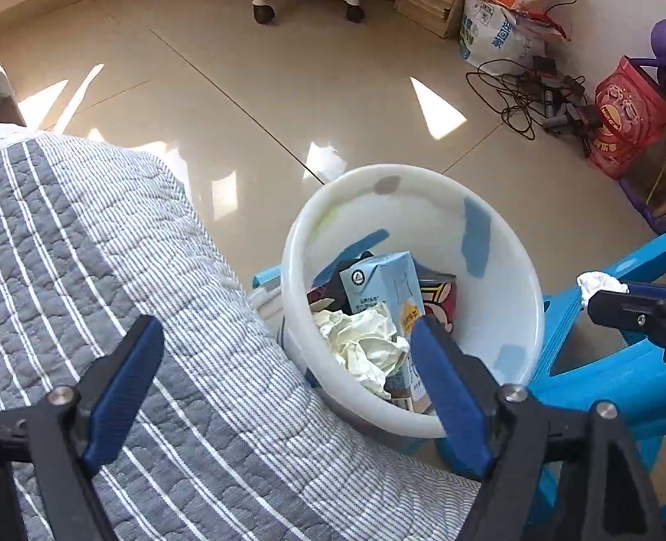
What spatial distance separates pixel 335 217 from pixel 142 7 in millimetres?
1163

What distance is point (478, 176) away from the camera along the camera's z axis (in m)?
0.754

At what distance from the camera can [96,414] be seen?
0.199ft

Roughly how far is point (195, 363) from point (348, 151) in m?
0.581

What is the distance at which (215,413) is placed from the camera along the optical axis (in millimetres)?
190

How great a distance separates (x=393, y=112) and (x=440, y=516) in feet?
2.608

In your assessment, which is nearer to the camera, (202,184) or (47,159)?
(47,159)

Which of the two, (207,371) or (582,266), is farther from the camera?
(582,266)

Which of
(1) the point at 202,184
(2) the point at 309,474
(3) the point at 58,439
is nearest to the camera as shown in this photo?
(3) the point at 58,439

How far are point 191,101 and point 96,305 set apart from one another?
0.624 meters

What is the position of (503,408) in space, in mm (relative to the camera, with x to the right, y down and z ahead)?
(42, 34, 76)

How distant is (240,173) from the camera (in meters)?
0.609

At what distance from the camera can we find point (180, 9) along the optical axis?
849 mm

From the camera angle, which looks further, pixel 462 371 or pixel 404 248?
pixel 404 248

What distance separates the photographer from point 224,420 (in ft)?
0.621

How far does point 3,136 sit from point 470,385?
0.407m

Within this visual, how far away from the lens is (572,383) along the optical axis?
32.1 cm

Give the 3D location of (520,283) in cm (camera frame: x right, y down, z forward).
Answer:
(14.5, 1.4, 25.4)

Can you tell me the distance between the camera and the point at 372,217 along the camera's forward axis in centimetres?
29.3

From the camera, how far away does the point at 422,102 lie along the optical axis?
838 millimetres

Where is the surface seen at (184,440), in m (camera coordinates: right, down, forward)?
(-0.081, 0.101, 0.181)

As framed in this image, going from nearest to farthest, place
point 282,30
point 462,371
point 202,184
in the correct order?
point 462,371 < point 202,184 < point 282,30

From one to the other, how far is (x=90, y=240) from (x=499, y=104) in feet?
3.632
